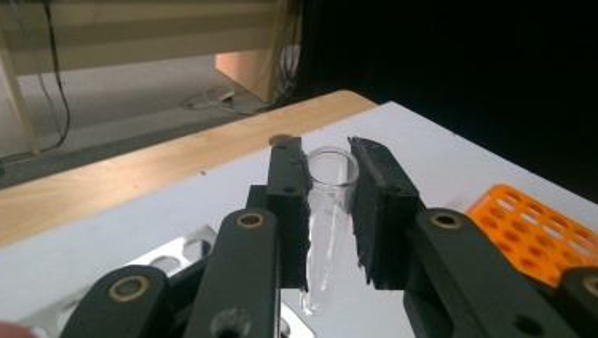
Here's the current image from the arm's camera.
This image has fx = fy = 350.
- Need depth of the surface at 252,180 from the camera.
A. 39cm
B. 72cm
- A.
- What distance separates the surface at 188,85 from the metal rack at pixel 184,254?
A. 201cm
B. 104cm
- A.
- The metal rack at pixel 184,254 is how far from the camera?
A. 21cm
B. 45cm
- A.
- how far apart the surface at 520,251 and the surface at 306,13
A. 133cm
B. 215cm
- A.
- Can you tell me which is farther away, the surface at 67,55 or the surface at 520,251?
A. the surface at 520,251
B. the surface at 67,55
- B.
- What depth would a depth sensor at the camera report for the surface at 188,85?
A. 410cm
B. 206cm
C. 145cm
D. 290cm
- B.
